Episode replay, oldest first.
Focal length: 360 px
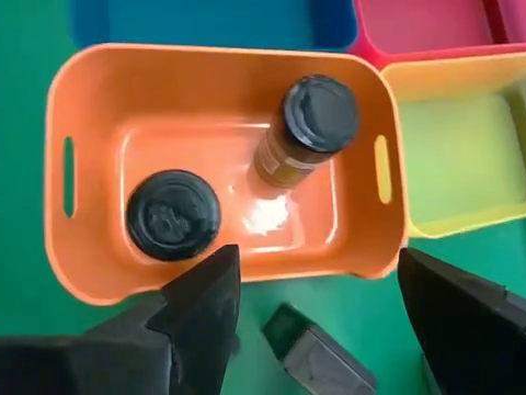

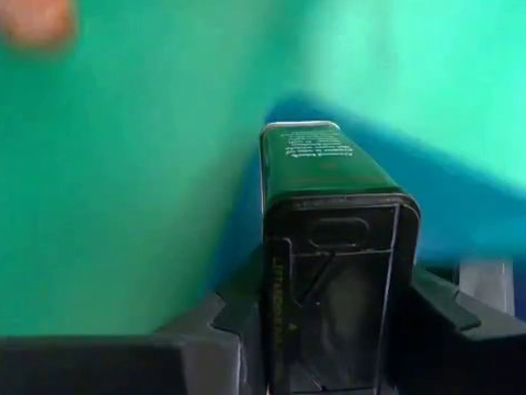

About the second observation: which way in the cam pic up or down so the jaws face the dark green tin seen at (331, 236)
up
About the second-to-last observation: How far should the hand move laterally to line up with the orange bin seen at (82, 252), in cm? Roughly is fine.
13 to the left
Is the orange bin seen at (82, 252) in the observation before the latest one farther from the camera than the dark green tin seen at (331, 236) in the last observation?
yes
